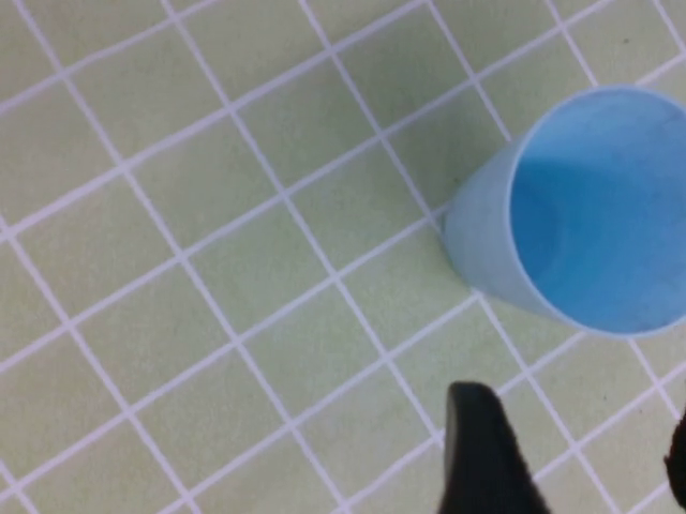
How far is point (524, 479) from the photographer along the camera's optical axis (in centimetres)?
7.5

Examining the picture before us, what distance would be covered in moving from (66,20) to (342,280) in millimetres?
158

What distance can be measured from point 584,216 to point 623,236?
25mm

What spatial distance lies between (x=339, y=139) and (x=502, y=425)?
0.695 ft

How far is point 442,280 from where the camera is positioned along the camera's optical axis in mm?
291

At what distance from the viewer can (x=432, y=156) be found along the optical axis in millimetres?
293

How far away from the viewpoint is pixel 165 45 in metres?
0.278

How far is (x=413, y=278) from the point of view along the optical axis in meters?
0.289

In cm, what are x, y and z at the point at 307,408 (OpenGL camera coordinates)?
(-1.3, -6.1, -28.0)

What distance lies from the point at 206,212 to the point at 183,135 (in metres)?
0.034

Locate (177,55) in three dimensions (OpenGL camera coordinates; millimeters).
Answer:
(-68, 90, -278)

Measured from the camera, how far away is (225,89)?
0.281 m

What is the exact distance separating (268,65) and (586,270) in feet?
0.526

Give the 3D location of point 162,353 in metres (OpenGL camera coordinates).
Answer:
(-0.073, -0.037, -0.273)

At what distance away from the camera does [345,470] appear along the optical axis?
0.923 feet

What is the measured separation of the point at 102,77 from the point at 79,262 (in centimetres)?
7.8

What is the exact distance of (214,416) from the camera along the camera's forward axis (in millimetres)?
275

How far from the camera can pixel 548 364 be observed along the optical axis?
0.296 meters
